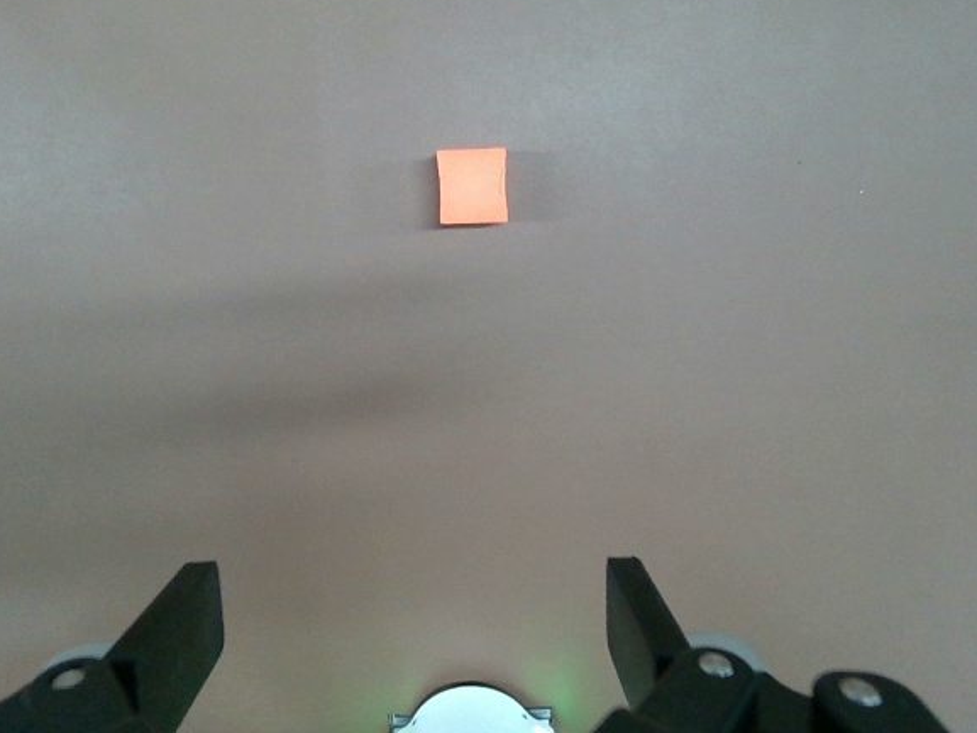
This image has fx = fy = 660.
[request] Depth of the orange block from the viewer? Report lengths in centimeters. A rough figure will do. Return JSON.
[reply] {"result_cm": 58}
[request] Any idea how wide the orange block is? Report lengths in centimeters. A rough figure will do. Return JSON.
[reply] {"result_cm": 6}
